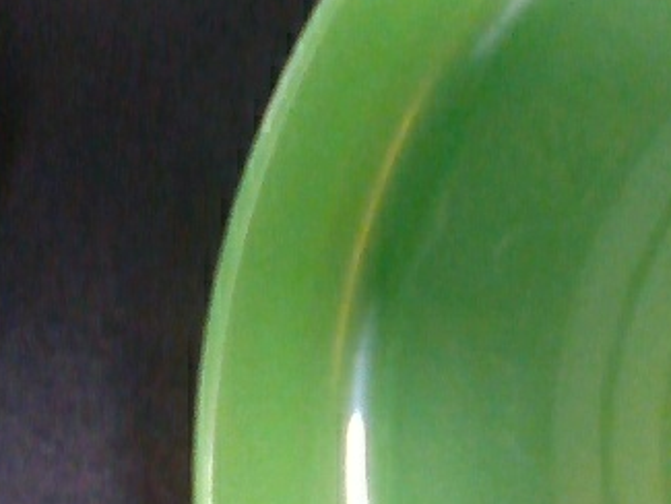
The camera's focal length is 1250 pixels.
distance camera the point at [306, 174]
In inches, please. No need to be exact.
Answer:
approximately 5 inches
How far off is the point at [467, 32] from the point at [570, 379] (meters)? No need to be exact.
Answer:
approximately 0.04 meters
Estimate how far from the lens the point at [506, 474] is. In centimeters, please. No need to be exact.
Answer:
approximately 14 centimeters
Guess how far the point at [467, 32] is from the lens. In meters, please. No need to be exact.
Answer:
approximately 0.13 meters
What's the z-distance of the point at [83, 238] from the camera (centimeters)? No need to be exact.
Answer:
approximately 15 centimeters
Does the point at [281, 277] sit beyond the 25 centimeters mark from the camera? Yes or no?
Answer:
no
